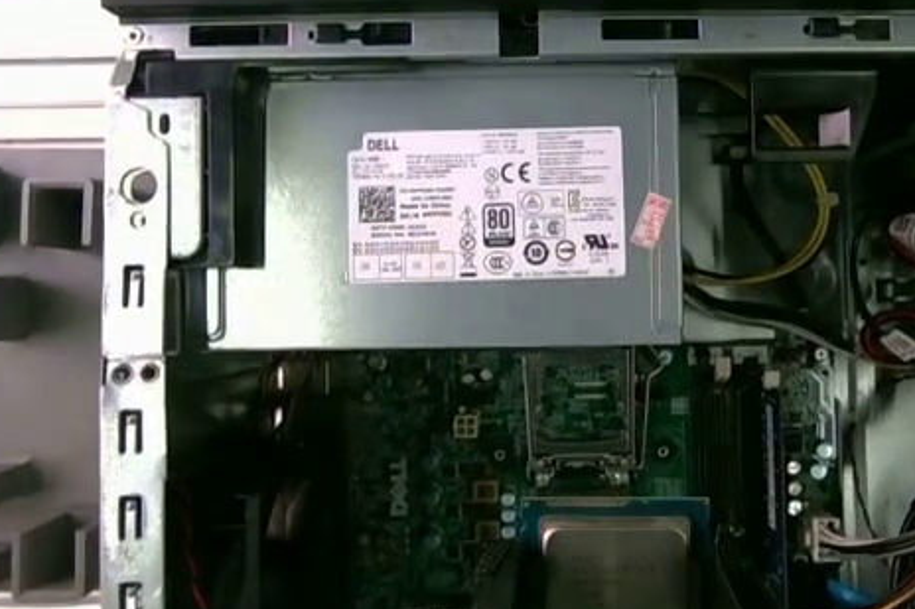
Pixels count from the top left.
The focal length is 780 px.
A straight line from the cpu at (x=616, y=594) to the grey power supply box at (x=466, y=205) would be 11.3 cm long.
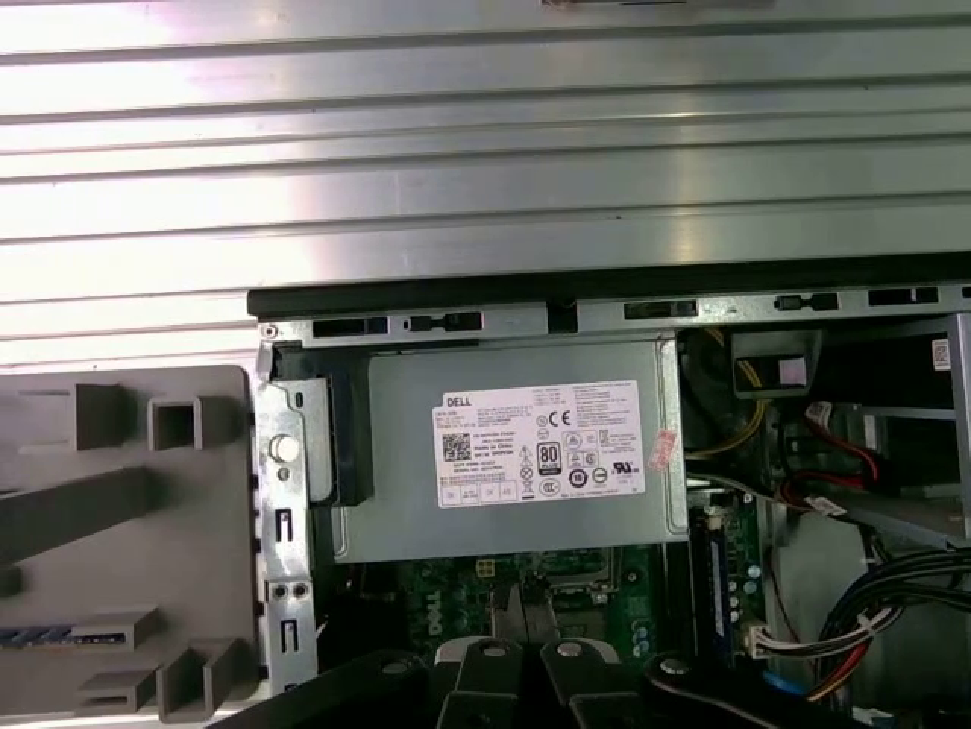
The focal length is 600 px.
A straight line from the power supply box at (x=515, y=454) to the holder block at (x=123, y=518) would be 26.2 cm long.
